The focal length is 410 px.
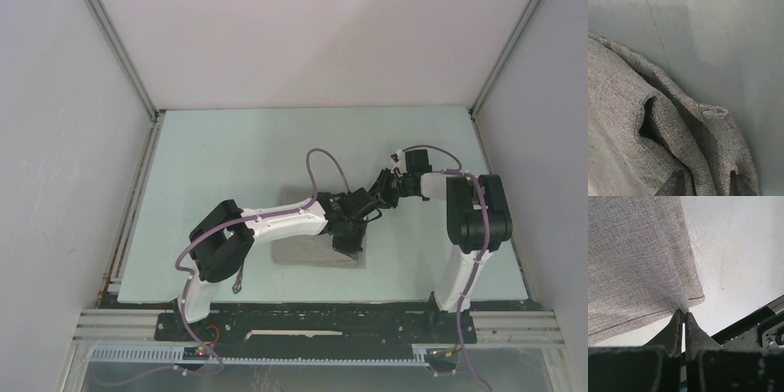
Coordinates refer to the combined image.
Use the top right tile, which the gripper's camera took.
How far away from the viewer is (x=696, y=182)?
0.154 metres

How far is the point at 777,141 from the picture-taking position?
124 millimetres

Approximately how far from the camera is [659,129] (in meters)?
0.157

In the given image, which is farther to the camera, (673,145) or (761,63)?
(673,145)

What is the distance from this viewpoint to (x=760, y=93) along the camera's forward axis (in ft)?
0.400

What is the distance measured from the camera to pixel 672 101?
0.155 metres

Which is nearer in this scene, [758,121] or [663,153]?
[758,121]

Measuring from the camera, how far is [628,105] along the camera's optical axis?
159mm

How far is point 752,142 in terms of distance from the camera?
0.440 ft

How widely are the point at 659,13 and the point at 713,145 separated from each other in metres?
0.050

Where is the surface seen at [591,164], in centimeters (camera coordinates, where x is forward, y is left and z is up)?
(26.9, 6.1, -4.4)

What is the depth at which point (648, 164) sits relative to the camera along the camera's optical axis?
0.166 metres

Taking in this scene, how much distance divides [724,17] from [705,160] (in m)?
0.057

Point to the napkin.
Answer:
(589,114)

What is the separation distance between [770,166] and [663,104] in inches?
1.78

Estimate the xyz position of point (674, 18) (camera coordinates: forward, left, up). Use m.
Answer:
(0.141, 0.004, 0.026)

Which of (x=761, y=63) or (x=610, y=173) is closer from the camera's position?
(x=761, y=63)

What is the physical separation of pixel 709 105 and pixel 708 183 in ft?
0.100
